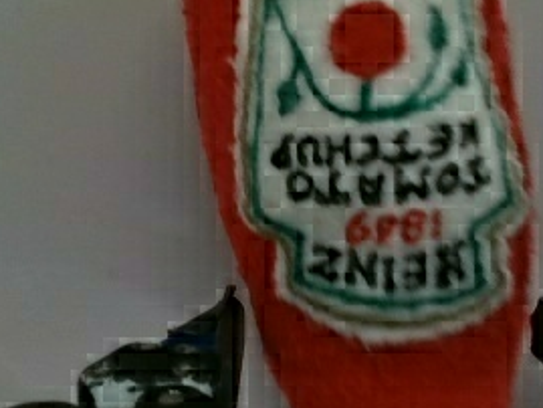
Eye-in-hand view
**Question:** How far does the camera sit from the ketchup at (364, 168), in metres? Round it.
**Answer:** 0.14

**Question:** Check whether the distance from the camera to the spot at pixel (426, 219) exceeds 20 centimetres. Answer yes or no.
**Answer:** no

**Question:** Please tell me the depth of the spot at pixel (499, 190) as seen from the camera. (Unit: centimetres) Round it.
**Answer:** 14

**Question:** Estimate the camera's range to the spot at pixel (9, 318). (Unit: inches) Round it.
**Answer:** 7

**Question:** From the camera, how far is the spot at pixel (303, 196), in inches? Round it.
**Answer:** 5

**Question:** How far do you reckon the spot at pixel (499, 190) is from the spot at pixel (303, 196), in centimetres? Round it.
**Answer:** 4

